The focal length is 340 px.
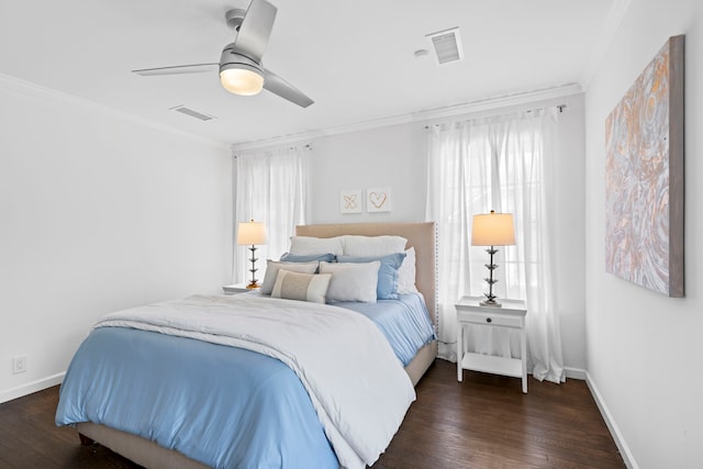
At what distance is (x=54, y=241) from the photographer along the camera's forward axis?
10.2 ft

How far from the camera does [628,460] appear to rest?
1.87 m

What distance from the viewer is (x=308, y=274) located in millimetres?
3012

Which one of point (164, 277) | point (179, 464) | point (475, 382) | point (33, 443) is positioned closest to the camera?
point (179, 464)

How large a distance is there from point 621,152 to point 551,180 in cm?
124

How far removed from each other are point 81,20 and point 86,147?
1.63 metres

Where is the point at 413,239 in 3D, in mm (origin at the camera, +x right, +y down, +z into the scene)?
(651, 58, 3607)

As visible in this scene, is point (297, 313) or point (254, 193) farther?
point (254, 193)

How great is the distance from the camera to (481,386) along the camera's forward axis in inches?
117

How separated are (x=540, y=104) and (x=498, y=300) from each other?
1.88 metres

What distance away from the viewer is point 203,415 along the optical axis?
1525 millimetres

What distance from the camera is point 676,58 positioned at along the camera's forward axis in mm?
1325

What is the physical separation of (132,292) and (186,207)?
1.20 metres

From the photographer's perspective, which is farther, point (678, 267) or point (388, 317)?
point (388, 317)

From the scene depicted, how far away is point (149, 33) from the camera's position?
2.24m

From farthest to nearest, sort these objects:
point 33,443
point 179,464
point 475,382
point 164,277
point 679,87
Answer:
point 164,277 → point 475,382 → point 33,443 → point 179,464 → point 679,87

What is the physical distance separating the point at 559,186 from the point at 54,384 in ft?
16.1

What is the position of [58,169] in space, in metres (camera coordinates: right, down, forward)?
(-2.68, -0.59, 3.14)

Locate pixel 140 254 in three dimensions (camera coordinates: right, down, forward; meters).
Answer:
(-2.34, 0.22, 3.81)

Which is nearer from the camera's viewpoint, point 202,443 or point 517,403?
point 202,443

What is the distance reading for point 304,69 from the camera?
2752 mm

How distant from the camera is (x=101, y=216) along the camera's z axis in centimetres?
346

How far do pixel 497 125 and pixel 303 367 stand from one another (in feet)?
9.64
